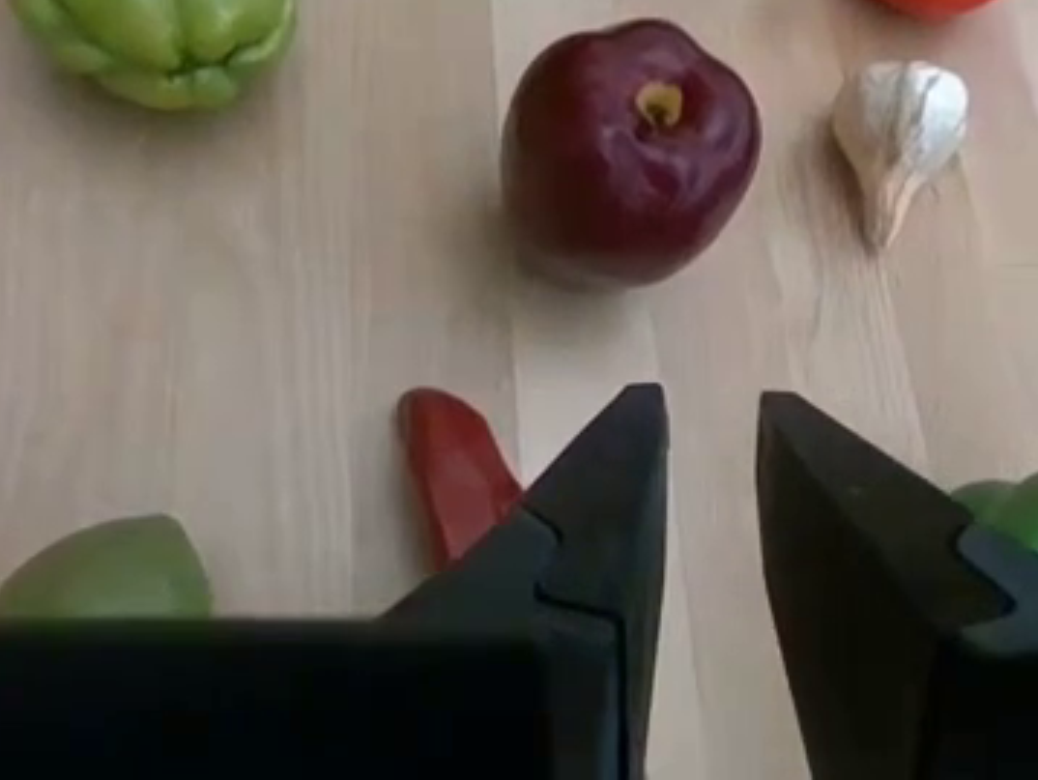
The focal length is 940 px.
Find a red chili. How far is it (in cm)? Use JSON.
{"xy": [459, 468], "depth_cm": 24.5}
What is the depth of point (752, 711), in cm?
26.9
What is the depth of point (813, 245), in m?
0.340
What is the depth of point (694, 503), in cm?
28.7
